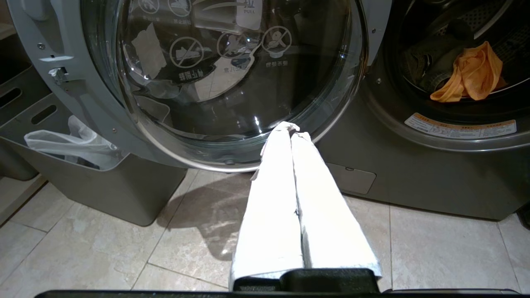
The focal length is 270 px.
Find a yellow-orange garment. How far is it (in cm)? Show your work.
Location: (472, 74)
Opposite edges: (453, 66), (490, 92)
Size in pixels = √((490 − 453)² + (92 − 66)²) = 45 px
True size ≈ 10.9 cm
Depth = focal length × true size ÷ size in pixels = 270 × 10.9 ÷ 45 = 65.4 cm
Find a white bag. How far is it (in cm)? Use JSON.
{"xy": [71, 140], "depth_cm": 69.2}
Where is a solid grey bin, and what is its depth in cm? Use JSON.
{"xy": [104, 186], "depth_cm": 68.8}
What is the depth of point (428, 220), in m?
0.872
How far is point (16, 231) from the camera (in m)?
0.845
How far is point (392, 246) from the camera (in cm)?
81.5
